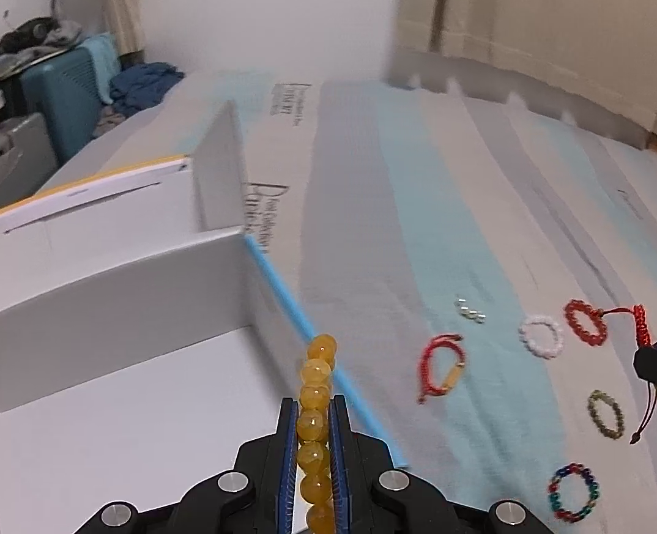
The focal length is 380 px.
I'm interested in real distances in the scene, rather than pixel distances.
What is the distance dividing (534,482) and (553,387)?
12.1 cm

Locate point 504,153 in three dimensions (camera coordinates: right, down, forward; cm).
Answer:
(45.3, -30.6, 87.4)

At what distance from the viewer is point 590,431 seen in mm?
315

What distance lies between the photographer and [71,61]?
2.379 feet

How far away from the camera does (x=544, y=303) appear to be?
464 millimetres

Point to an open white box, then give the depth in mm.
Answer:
(89, 312), 273 mm

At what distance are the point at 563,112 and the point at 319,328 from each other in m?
1.389

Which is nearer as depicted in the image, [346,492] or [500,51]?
[346,492]

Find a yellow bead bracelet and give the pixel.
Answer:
(321, 348)

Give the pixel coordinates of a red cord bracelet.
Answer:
(440, 370)

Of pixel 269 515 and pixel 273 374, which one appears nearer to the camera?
pixel 269 515

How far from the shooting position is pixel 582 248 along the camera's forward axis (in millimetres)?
597

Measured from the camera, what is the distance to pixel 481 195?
2.248 feet

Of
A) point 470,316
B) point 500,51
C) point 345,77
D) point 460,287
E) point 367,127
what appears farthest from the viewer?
point 345,77

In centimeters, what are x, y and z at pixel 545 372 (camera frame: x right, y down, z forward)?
(25.3, 11.3, 37.1)

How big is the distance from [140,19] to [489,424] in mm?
1379

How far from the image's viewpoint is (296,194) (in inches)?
24.25

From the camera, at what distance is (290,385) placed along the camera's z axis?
32.1 cm

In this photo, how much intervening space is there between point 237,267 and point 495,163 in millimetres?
730

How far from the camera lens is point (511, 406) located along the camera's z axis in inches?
13.31

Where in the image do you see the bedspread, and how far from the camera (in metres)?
(376, 196), 0.634 metres
